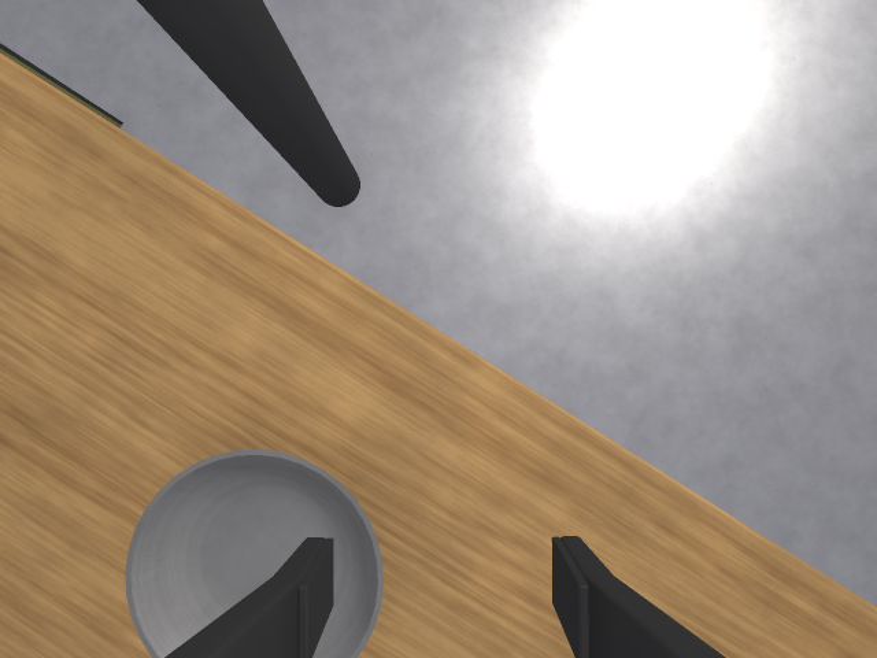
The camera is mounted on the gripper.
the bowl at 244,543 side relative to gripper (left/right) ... left
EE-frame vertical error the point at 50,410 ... up by 2.5 cm
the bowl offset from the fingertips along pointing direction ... 13.9 cm
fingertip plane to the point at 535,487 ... 14.2 cm
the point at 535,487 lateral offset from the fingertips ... right by 5.4 cm
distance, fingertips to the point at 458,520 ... 14.8 cm
